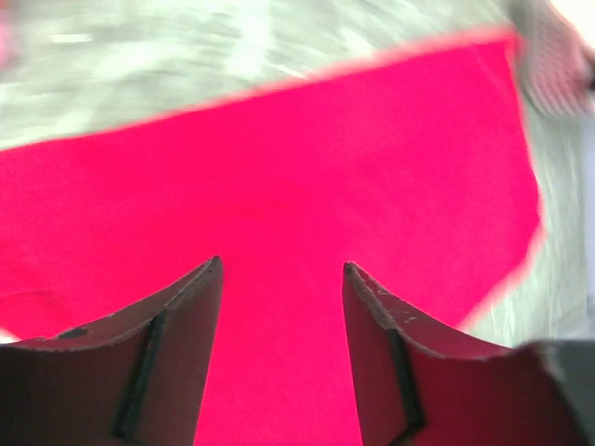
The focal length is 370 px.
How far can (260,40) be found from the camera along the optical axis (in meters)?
0.32

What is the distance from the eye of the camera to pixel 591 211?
0.68 metres

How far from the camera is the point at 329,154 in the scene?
1.179 feet

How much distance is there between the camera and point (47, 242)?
0.24 m

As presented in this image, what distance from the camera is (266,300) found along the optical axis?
1.082ft

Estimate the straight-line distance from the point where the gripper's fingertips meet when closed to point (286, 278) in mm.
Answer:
194

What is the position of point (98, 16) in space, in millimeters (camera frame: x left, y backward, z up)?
(141, -257, 149)

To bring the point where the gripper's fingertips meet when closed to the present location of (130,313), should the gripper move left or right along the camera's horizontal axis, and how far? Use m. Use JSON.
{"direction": "left", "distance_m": 0.035}

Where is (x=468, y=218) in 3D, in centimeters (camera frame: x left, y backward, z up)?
(-22.8, -48.0, 0.9)

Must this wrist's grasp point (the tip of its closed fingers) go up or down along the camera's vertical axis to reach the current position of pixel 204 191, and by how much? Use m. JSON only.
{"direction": "up", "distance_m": 0.045}

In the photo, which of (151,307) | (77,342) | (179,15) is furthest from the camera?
(179,15)

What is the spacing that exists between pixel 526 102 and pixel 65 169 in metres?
0.61

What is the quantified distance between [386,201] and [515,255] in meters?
0.28

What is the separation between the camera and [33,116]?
0.786ft

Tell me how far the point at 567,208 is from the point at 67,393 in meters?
0.77

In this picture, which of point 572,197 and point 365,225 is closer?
point 365,225

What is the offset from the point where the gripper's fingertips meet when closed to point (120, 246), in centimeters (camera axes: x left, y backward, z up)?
(12.2, -11.5, 0.2)

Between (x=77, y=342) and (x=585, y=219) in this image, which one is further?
(x=585, y=219)

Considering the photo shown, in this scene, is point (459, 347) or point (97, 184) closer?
point (459, 347)

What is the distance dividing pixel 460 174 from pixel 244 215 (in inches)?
12.07

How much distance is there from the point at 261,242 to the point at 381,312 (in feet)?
0.79

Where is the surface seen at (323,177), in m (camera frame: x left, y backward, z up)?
(-0.026, -0.357, 0.046)

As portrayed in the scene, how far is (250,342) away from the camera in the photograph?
32.3 cm

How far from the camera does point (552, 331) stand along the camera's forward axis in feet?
2.03

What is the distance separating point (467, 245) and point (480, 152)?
0.417 ft

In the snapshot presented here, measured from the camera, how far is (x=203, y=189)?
294 mm

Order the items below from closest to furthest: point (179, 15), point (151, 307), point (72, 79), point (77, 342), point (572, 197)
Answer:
point (77, 342) < point (151, 307) < point (72, 79) < point (179, 15) < point (572, 197)
